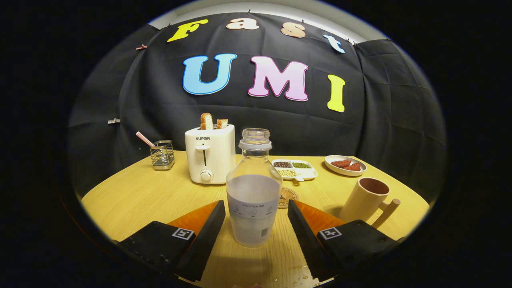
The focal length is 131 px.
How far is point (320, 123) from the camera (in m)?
0.73
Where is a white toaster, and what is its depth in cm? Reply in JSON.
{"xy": [210, 154], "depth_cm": 29.5}
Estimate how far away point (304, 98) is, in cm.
67.2
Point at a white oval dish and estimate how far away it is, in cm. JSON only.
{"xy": [345, 164], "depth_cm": 48.2}
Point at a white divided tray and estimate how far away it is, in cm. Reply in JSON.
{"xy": [295, 168], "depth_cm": 44.2}
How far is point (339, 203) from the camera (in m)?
0.27
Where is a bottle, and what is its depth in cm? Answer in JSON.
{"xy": [253, 188], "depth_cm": 11.2}
